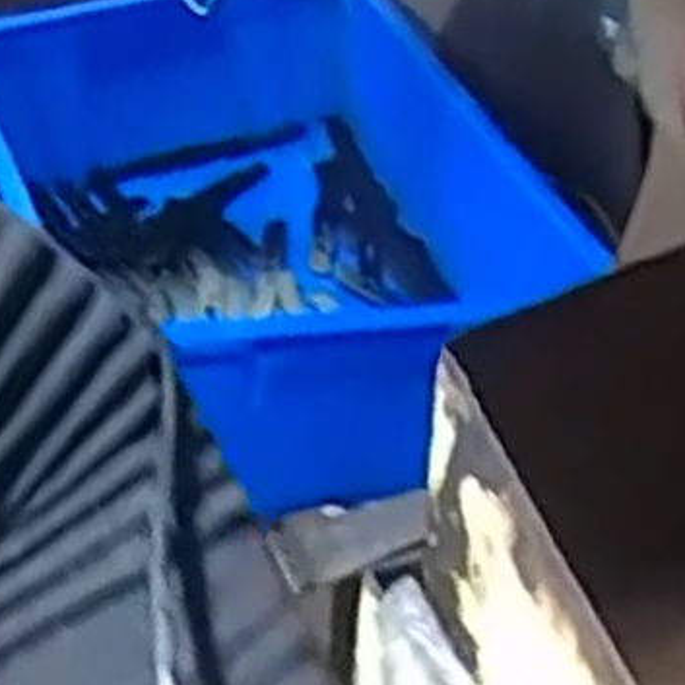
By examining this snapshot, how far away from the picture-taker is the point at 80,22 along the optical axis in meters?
1.17

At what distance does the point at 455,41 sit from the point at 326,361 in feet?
0.92

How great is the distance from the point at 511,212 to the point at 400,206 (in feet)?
0.44

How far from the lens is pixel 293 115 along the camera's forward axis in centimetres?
109.9

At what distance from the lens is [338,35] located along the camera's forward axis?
102.4cm

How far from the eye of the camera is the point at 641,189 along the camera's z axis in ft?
2.68

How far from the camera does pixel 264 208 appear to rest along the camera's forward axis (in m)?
1.08

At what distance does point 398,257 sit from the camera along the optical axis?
97.5 cm

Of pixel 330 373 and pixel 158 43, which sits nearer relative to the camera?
pixel 330 373

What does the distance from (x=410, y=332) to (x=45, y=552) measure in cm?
50.1

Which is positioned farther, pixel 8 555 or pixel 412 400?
pixel 412 400

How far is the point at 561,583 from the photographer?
525 millimetres

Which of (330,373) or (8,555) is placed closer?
(8,555)

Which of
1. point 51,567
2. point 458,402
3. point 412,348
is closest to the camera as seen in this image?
point 51,567

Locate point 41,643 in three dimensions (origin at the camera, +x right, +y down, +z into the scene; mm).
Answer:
(-52, 52, 255)

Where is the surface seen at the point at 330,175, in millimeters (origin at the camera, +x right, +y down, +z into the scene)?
(-8, -119, 1064)

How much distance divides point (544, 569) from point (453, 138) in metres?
0.44

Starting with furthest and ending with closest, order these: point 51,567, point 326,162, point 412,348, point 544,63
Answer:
point 326,162
point 544,63
point 412,348
point 51,567

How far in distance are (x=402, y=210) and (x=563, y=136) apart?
0.16 metres

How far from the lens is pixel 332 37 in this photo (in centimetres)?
103.0

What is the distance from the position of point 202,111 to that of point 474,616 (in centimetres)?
61.8

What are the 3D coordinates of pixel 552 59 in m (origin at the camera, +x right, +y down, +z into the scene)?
(0.120, -0.164, 0.876)

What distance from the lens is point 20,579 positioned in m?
0.26
